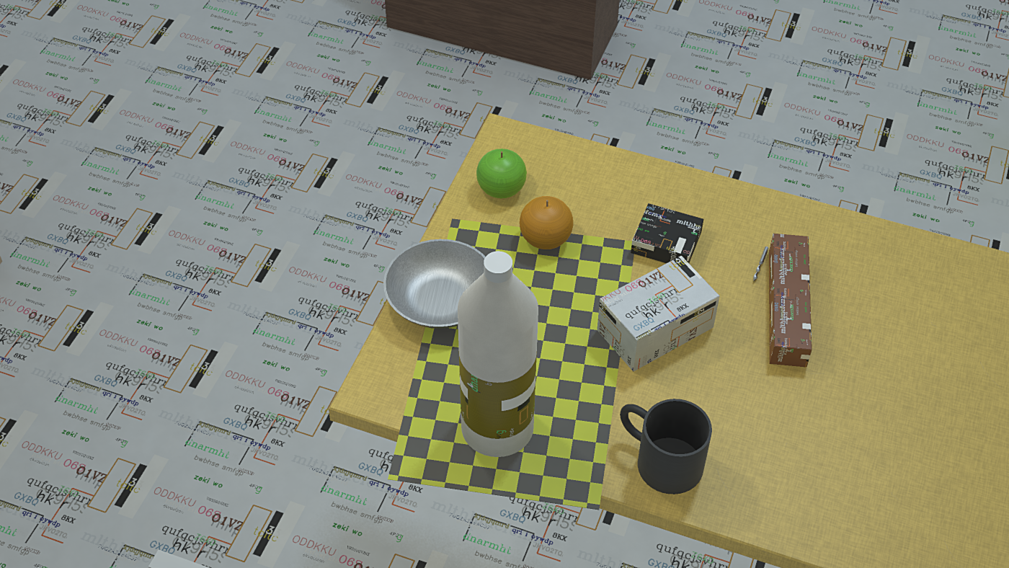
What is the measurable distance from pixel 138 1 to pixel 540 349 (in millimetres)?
2101

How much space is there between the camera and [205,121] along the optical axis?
3248mm

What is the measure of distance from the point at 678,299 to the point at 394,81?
170.8 centimetres

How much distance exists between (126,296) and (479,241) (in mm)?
1259

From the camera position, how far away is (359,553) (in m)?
2.56

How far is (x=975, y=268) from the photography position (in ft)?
6.20

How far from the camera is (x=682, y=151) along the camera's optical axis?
125.85 inches

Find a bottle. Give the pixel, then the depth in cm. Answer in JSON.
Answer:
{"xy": [497, 359], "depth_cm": 154.6}

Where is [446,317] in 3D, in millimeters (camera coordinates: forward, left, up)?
(1827, 74, -43)

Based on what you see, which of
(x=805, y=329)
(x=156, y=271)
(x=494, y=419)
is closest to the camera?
(x=494, y=419)

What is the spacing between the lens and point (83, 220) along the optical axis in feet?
10.03

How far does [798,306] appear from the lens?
5.904 feet

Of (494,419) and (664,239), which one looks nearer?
(494,419)

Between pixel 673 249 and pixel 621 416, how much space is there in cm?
28.7

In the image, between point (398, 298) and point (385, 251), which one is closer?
point (398, 298)

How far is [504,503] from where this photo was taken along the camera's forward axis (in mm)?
2627

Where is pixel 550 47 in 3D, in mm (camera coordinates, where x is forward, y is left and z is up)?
(3305, -106, 550)

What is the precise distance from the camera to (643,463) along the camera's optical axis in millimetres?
1663
